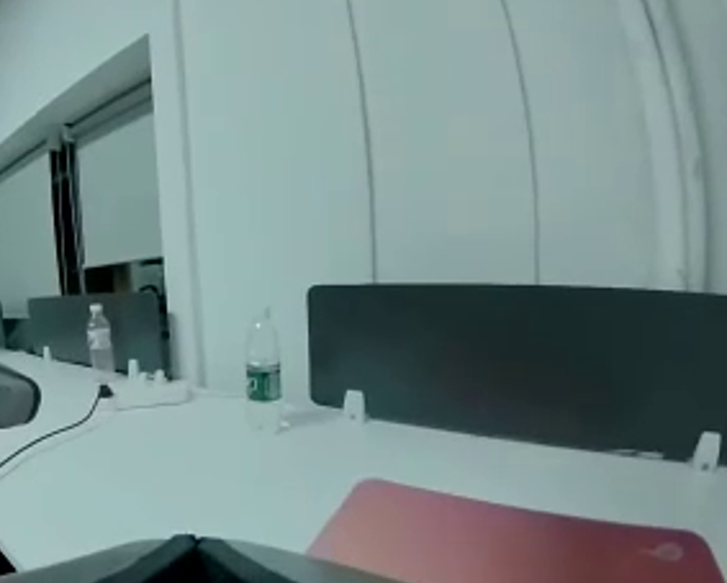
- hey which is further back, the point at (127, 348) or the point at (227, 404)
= point at (127, 348)
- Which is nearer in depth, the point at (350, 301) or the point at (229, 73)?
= point at (350, 301)
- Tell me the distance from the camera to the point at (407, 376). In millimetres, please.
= 690
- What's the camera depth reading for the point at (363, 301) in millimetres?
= 702
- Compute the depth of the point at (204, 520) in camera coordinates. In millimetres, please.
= 377
